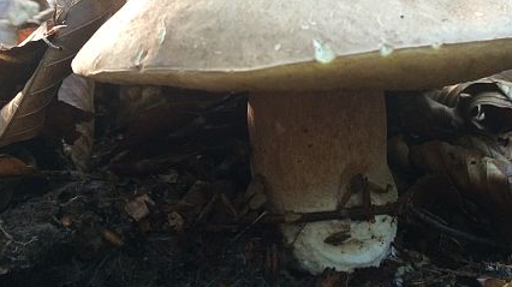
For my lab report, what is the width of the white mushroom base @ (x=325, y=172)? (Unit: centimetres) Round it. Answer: 4 cm
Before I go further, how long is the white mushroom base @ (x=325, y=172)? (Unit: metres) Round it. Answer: 0.06 m
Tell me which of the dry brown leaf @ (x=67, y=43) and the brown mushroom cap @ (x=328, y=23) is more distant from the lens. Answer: The dry brown leaf
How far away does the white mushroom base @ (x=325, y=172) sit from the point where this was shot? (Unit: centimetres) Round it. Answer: 28 cm
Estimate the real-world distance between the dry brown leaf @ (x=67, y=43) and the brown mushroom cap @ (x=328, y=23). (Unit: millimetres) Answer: 98 mm
